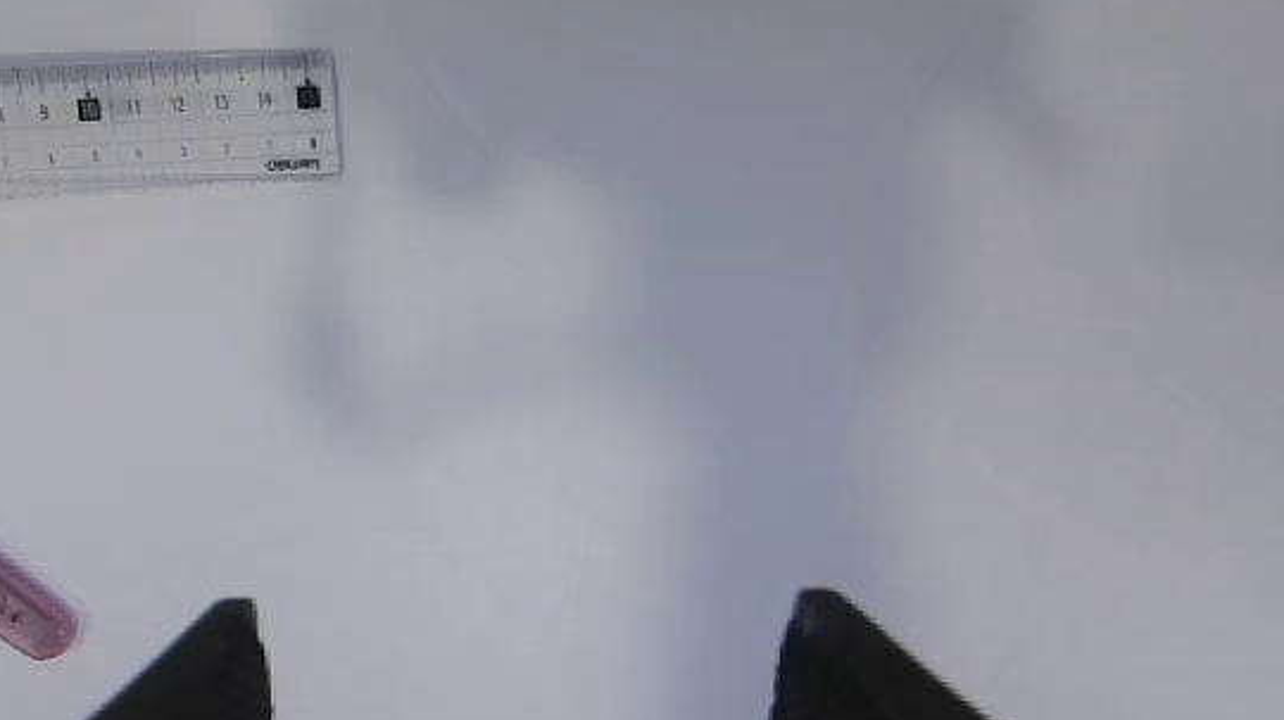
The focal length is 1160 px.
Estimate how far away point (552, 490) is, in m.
0.29
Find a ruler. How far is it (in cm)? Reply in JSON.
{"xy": [51, 124], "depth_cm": 27.7}
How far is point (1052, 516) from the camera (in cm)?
28.7
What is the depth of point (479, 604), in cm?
29.7
